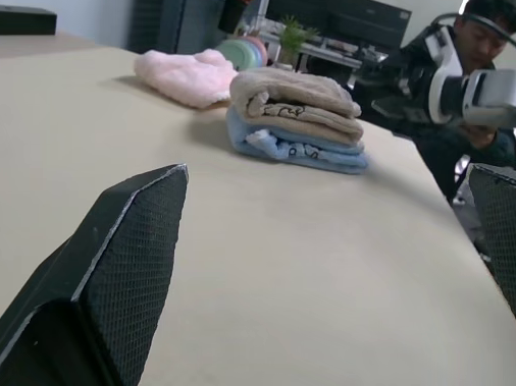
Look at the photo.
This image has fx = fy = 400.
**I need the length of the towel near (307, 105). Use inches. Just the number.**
6

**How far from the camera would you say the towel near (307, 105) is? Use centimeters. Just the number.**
44

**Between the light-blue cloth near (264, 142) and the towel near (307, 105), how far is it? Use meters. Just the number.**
0.07

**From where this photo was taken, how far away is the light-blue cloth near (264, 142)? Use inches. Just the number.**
16

